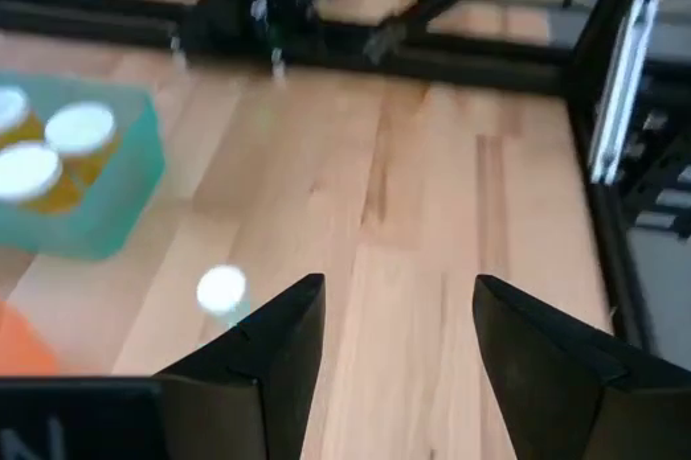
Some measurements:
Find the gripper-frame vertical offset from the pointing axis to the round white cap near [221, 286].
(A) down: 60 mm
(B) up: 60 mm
A
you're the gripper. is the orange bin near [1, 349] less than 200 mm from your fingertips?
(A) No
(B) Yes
A
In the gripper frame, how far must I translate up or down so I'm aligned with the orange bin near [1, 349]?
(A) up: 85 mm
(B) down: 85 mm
B
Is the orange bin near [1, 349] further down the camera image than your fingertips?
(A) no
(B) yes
B
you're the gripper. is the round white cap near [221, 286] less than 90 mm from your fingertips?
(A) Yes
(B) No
B
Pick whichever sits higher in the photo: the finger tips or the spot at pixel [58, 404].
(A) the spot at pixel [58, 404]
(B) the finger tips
B
